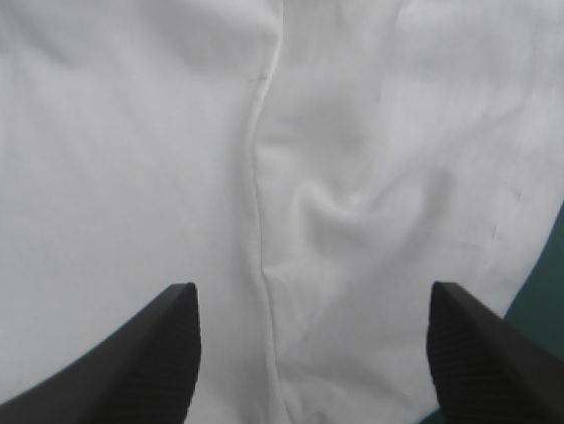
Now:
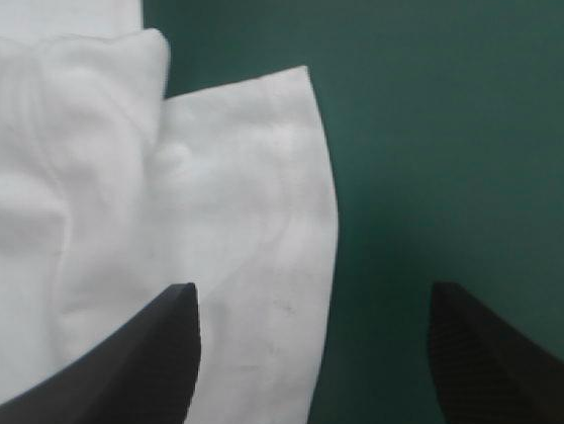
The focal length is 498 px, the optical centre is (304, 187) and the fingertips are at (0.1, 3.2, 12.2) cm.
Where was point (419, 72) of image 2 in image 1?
out of view
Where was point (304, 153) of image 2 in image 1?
out of view
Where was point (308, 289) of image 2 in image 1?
[545, 178]
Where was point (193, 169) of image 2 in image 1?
[427, 12]
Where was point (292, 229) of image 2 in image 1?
[536, 105]
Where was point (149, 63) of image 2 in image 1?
out of view
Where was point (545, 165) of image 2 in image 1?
out of view
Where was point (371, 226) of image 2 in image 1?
out of view
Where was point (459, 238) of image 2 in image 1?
out of view
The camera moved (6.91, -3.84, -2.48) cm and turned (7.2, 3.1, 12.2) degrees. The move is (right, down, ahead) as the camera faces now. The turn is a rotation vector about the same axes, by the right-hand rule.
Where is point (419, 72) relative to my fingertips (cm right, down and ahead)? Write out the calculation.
Match in image 1: out of view, so can't triangulate
Depth ≈ 20.0 cm
Right of the camera = (x - centre x) * depth / focal length = (419 - 304) * 20.0 / 498 = 4.6 cm
Down from the camera = (y - centre y) * depth / focal length = (72 - 187) * 20.0 / 498 = -4.6 cm
From the fingertips = (right, down, depth) - fingertips = (4.6, -4.6, 20.0) - (0.1, 3.2, 12.2) = (4.5, -7.8, 7.8) cm
If I closed now, would that point be between the fingertips? no
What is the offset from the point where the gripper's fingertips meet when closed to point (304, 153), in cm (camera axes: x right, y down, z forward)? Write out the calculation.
Match in image 1: out of view, so can't triangulate
Depth ≈ 20.3 cm
Right of the camera = (x - centre x) * depth / focal length = (304 - 304) * 20.3 / 498 = 0.0 cm
Down from the camera = (y - centre y) * depth / focal length = (153 - 187) * 20.3 / 498 = -1.4 cm
From the fingertips = (right, down, depth) - fingertips = (0.0, -1.4, 20.3) - (0.1, 3.2, 12.2) = (-0.1, -4.6, 8.1) cm
If I closed now, would that point be between the fingertips? no
